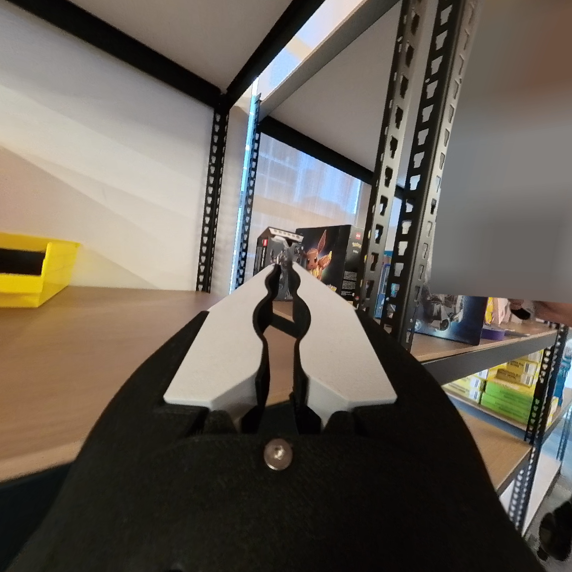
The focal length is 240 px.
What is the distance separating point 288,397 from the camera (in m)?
0.223

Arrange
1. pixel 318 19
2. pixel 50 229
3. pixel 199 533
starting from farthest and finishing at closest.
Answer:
pixel 50 229
pixel 318 19
pixel 199 533

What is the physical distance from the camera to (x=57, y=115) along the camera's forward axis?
0.544 metres

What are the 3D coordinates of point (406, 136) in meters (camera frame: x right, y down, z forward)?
(0.394, -0.488, 0.788)

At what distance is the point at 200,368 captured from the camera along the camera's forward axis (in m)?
0.073

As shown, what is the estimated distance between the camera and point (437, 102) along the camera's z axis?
12.37 inches

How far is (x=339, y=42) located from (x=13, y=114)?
689 millimetres

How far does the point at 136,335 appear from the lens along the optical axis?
317 millimetres

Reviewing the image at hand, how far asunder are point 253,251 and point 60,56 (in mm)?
633

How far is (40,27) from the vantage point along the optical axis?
0.505 metres

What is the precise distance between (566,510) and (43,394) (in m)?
0.613

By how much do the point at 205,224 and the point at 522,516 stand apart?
1915mm

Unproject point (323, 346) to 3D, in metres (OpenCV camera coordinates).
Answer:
(0.012, 0.020, 0.079)

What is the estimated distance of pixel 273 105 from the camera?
0.681m

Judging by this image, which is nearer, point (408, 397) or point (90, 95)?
point (408, 397)

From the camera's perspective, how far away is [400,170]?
104.9 centimetres

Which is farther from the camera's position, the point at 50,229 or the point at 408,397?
the point at 50,229

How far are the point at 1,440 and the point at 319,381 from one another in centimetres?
18.7

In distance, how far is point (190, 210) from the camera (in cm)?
72.4

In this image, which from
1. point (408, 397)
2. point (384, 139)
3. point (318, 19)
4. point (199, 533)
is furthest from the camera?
point (318, 19)

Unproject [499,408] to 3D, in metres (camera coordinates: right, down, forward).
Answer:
(1.161, 0.667, 1.308)

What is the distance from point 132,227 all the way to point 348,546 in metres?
0.773

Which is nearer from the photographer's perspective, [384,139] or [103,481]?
[103,481]
